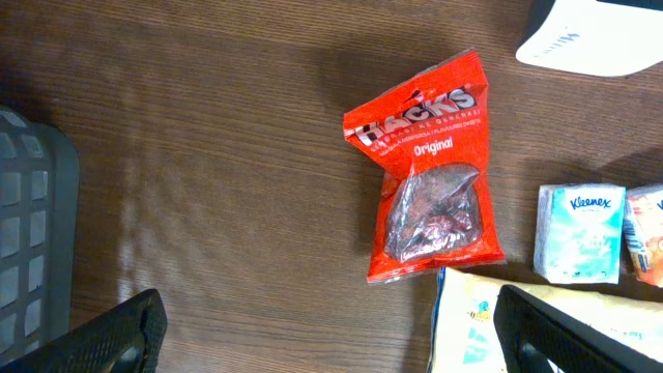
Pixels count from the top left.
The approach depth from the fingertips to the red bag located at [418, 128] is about 148 millimetres.
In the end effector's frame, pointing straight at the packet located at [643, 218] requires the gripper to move down.
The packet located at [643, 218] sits 247 millimetres from the camera.
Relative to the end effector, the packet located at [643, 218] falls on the right.
